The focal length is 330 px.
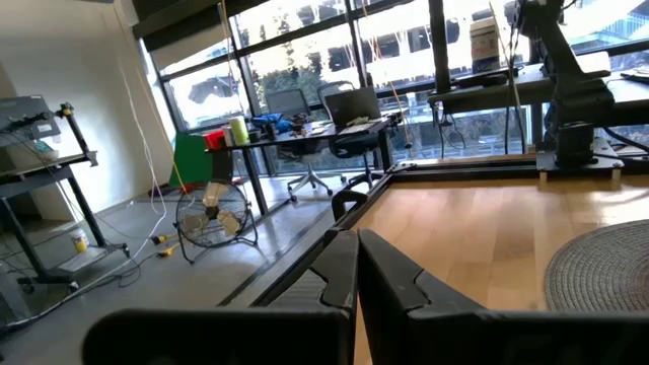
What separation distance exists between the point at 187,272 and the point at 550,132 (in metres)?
2.669

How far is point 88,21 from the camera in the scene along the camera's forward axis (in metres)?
4.265

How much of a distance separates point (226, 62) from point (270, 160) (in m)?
1.386

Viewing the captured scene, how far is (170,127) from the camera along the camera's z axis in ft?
16.434

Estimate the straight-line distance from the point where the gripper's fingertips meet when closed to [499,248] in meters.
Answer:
0.418

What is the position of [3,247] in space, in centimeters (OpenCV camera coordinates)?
(-342.9, 65.8, 344.5)

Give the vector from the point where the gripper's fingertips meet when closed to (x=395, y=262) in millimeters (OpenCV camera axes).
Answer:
(6, -1, -31)

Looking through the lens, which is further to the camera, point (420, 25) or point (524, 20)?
point (420, 25)

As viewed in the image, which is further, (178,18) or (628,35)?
(178,18)

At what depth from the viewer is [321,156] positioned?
3.888m

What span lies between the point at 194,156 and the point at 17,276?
1990mm

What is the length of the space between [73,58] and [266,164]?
2789mm

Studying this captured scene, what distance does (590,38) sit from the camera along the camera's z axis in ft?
8.124

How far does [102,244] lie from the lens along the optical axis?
3277 millimetres

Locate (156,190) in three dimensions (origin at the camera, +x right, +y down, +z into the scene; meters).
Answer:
(-2.664, 0.067, 5.097)

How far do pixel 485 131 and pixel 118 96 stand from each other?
15.514 ft

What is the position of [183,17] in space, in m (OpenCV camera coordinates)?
(-1.863, -2.170, 4.199)

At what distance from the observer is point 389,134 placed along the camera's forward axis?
2.648m

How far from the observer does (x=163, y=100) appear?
4904 millimetres

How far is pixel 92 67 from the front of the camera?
4.334 metres

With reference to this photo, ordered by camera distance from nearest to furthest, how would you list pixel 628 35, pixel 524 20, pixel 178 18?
pixel 524 20 < pixel 628 35 < pixel 178 18

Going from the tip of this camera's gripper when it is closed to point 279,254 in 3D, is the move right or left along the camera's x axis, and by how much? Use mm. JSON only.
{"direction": "left", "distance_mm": 388}

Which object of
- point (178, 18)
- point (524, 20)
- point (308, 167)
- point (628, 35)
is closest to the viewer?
point (524, 20)

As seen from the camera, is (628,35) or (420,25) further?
(420,25)

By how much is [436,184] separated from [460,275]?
0.357 m

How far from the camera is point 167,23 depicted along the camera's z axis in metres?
4.325

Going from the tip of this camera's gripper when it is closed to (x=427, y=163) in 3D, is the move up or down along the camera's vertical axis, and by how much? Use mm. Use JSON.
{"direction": "up", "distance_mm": 76}
